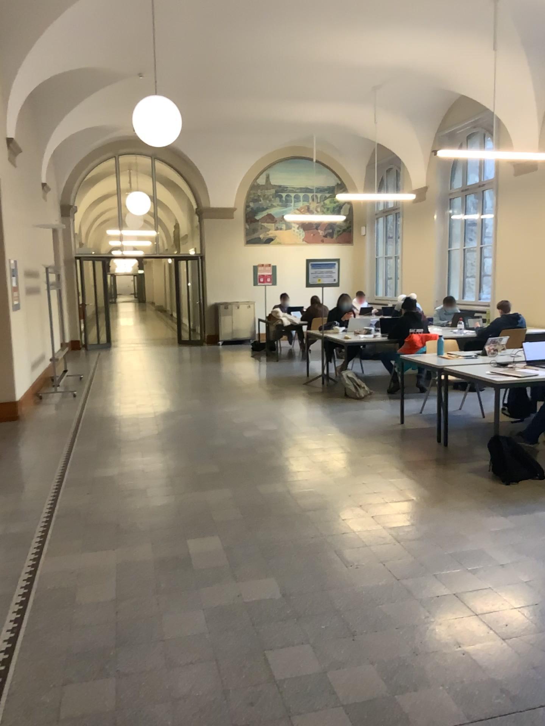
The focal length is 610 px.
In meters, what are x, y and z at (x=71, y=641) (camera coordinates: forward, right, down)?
(2.61, -0.86, 1.23)

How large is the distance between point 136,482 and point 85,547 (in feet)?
3.56

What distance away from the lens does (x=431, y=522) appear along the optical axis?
3789 mm

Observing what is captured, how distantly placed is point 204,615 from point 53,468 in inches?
101

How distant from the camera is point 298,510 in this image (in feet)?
13.2

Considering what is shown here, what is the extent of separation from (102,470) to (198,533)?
1.46 meters

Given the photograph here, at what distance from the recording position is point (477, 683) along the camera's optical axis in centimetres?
230

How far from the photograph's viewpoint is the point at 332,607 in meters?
2.82

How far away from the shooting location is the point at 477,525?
3.73 meters

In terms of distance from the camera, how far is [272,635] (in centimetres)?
261

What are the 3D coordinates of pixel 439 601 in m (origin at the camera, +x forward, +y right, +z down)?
(2.86, 0.80, 1.16)

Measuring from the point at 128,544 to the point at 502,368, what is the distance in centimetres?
314

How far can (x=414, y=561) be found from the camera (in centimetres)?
327

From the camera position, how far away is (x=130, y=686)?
231 centimetres

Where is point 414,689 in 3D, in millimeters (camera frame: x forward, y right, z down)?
(2266, 535, 1251)

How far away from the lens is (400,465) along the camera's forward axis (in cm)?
489
